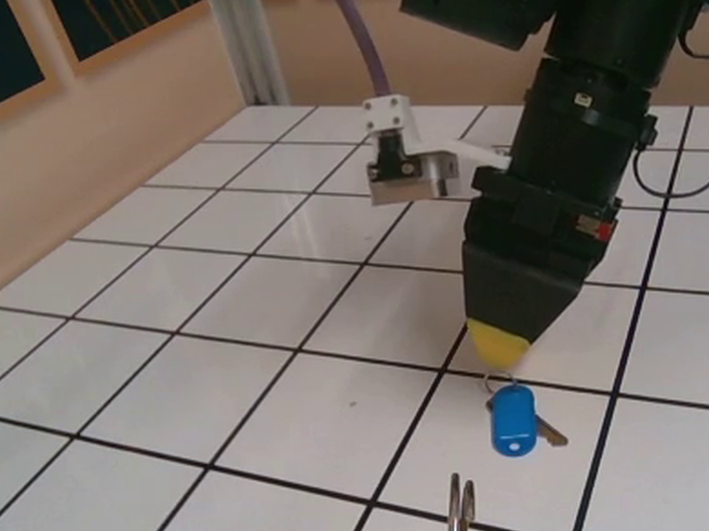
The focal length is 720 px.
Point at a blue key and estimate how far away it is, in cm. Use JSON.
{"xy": [511, 406], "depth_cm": 38.6}
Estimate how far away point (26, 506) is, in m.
0.388
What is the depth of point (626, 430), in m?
0.367
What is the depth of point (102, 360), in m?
0.483
